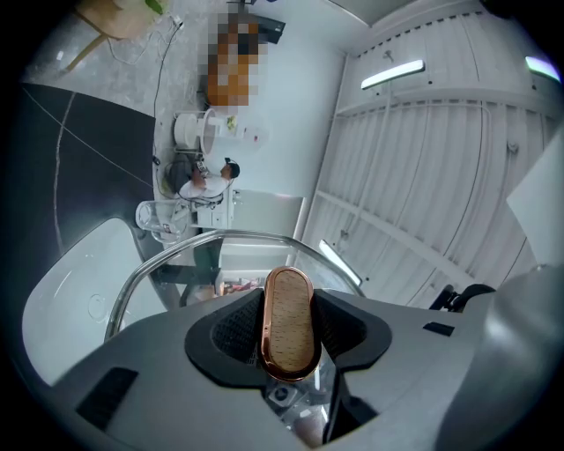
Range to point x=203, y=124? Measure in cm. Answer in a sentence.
Point x=203, y=124 sits about 110 cm away.

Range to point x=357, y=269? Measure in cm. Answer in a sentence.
Point x=357, y=269 sits about 206 cm away.

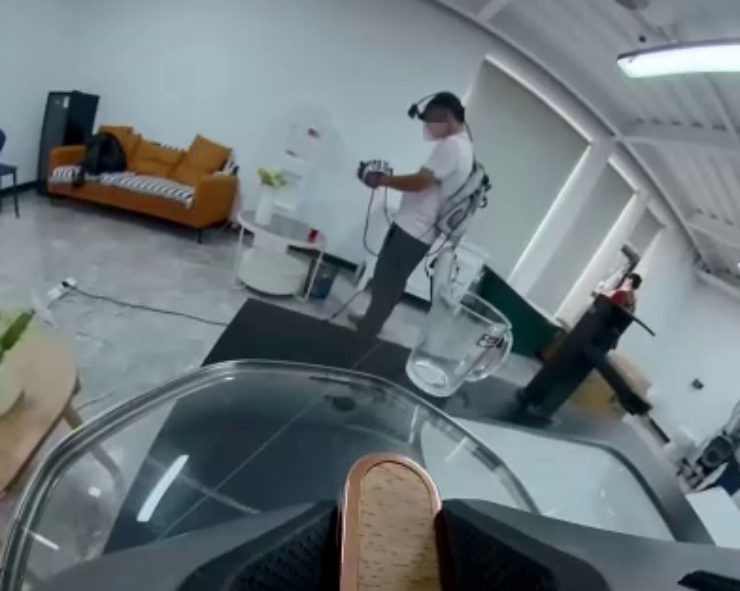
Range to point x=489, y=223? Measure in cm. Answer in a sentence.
Point x=489, y=223 sits about 298 cm away.

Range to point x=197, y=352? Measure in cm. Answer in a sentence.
Point x=197, y=352 sits about 120 cm away.

